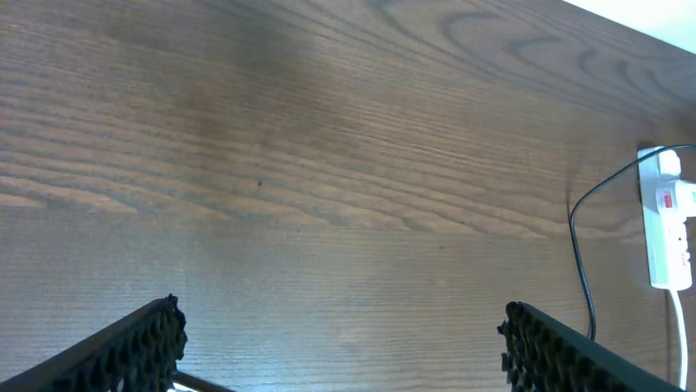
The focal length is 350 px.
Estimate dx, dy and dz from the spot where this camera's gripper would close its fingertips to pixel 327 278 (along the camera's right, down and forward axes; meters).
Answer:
(-0.020, 0.043, 0.235)

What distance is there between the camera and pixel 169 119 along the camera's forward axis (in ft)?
0.972

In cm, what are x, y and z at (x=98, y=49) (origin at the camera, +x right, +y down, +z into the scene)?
(-20.4, -11.9, 28.3)

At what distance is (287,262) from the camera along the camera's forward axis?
0.318 m

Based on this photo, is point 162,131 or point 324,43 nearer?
point 162,131

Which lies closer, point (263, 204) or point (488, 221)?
point (263, 204)

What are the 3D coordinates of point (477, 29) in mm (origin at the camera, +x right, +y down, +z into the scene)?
(161, -211, 445)

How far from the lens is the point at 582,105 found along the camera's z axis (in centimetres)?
50.5

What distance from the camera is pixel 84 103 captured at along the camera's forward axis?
0.901ft

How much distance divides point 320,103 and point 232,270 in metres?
0.177

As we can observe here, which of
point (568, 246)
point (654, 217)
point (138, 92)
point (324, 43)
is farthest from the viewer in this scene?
point (654, 217)

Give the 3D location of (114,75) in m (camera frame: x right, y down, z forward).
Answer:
(-0.192, -0.098, 0.285)

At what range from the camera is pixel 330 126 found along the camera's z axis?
0.351m

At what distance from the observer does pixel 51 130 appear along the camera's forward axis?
26.5cm

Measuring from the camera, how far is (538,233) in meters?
0.438

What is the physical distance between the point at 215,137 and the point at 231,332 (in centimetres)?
16.6

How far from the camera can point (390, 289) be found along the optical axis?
353 mm

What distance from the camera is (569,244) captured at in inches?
17.96

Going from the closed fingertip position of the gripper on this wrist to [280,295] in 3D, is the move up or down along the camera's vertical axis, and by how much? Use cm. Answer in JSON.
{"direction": "down", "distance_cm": 5.4}

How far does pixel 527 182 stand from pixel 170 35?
42.2 centimetres

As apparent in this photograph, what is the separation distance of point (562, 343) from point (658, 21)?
0.743 m

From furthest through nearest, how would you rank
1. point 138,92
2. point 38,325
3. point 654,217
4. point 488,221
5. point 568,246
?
point 654,217 > point 568,246 > point 488,221 > point 138,92 > point 38,325

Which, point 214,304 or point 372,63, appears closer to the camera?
point 214,304

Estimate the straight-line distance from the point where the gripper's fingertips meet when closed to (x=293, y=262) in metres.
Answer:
0.232

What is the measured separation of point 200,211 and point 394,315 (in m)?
0.207

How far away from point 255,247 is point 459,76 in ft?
1.008

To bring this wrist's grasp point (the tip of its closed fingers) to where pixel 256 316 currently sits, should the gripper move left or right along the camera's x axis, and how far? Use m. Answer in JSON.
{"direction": "left", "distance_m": 0.080}
